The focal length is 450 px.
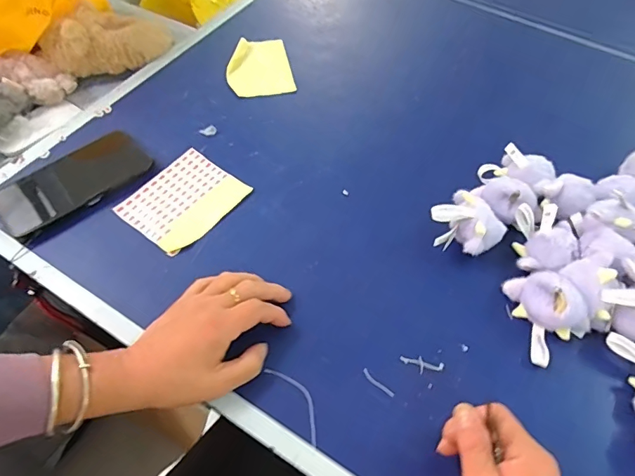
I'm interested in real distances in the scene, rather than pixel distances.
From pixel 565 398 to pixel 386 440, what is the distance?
6.59 inches

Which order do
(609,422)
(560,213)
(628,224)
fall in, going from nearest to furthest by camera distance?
(609,422) → (628,224) → (560,213)

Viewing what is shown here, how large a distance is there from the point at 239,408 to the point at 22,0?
0.587 meters

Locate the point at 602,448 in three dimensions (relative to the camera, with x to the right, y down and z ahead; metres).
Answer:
(0.242, 0.179, 0.380)

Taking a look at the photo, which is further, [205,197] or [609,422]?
[205,197]

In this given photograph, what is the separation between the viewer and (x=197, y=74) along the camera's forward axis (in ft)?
2.043

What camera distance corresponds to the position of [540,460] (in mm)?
311

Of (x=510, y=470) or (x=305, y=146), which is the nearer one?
(x=510, y=470)

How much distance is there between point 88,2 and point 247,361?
0.602 m

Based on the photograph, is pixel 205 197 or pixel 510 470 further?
pixel 205 197

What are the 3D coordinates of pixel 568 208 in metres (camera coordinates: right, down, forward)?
(0.271, -0.032, 0.482)

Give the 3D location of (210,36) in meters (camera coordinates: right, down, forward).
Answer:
(-0.160, -0.301, 0.669)

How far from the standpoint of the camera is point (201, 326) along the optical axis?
373 mm

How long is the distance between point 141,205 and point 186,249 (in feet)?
0.259

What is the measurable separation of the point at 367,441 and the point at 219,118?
0.423m

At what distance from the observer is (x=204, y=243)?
1.576 ft

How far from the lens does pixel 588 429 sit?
0.388m

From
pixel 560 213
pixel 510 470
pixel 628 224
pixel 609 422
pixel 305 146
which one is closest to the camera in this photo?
pixel 510 470

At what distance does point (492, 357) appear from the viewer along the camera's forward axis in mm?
421

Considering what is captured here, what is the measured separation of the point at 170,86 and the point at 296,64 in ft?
0.599

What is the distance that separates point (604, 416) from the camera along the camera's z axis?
392 millimetres

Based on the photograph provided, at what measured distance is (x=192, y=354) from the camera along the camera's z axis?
36.4 centimetres

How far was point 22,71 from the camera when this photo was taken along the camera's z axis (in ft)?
1.978
